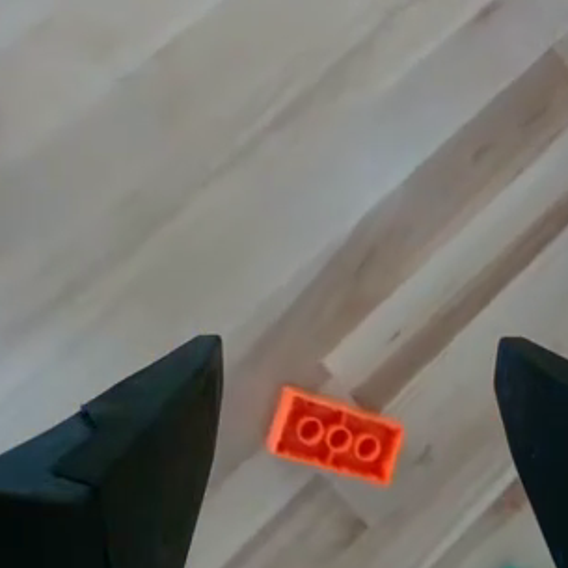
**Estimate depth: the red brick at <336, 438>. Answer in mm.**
316 mm

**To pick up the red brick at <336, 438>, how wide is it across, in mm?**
37 mm

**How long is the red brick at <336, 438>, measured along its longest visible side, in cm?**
7.0 cm

